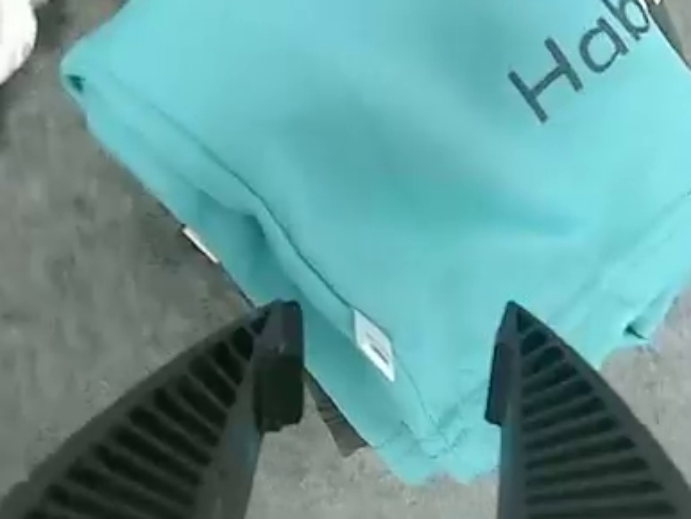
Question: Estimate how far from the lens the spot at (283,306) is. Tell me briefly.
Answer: Estimated at 130mm.

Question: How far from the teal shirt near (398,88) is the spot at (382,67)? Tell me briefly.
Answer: About 7mm apart.

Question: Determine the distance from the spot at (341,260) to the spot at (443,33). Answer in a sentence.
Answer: I get 65mm.

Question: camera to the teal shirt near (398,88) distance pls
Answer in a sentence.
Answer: It's roughly 194mm from the lens.

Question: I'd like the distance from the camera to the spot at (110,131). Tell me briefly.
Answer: Around 176mm.

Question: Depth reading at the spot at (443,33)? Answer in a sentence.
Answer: It's 202mm away.

